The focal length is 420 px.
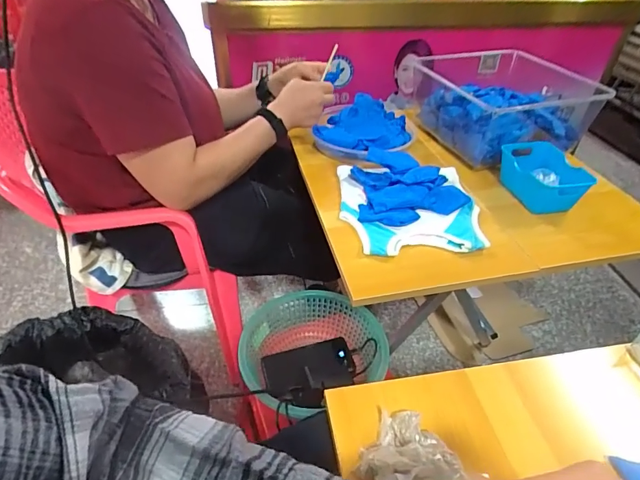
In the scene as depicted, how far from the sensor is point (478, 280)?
0.607 m

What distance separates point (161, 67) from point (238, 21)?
48.8cm

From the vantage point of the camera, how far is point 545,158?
77.4 centimetres

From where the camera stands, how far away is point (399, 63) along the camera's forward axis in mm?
1182

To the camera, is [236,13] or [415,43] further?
[415,43]

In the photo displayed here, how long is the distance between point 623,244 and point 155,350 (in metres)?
0.781

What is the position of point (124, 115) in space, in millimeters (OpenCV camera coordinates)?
(-299, -191, 636)

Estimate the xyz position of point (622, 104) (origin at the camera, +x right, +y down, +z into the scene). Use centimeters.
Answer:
(150.7, -67.5, 207.9)

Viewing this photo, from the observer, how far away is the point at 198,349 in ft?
3.606

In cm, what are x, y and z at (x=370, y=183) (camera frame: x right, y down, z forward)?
(9.4, -10.6, 77.6)

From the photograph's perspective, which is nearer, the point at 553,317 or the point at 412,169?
the point at 412,169

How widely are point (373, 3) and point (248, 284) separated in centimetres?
85.7

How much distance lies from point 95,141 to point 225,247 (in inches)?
11.87

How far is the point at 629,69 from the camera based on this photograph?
1.918 m

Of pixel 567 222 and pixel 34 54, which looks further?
pixel 567 222

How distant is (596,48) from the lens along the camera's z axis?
1.235 m

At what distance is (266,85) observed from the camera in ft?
2.910

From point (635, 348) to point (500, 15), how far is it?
38.64 inches

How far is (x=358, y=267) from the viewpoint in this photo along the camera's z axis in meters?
0.619

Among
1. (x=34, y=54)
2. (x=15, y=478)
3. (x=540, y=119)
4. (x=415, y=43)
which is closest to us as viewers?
(x=15, y=478)

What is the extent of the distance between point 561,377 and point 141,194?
2.252 feet

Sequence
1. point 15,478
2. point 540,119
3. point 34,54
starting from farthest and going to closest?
point 540,119, point 34,54, point 15,478

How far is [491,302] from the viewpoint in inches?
49.13
